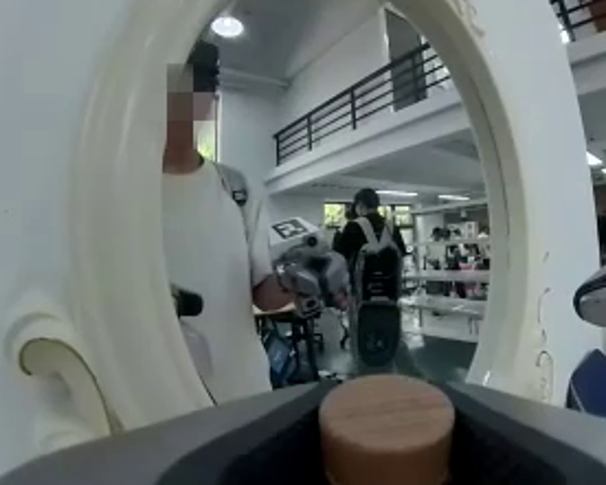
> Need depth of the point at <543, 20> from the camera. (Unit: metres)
About 0.690 metres from the camera.
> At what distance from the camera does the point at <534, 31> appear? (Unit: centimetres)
It's about 59.1 centimetres away.
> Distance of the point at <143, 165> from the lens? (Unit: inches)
Estimated at 6.7 inches.
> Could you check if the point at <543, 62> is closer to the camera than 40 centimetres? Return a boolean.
false
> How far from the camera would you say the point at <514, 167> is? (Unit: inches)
Approximately 16.3 inches.
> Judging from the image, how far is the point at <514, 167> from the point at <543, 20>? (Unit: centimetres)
They're about 72.0 centimetres apart.
